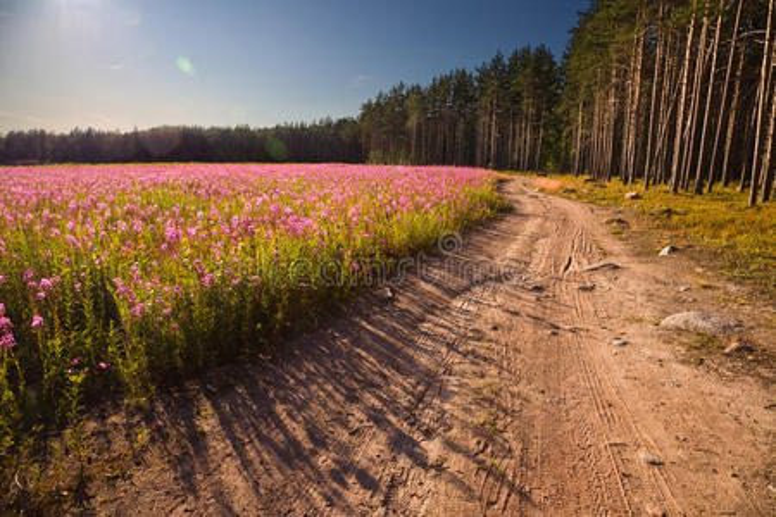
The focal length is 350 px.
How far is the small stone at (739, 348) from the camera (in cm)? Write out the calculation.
Endpoints: (722, 352), (751, 347)
Physical span ≈ 31.3 cm
Apparent span = √((751 - 722)² + (352 - 347)²) = 29 px
Depth = focal length × physical span / apparent span = 350 × 31.3 / 29 = 377.8 cm
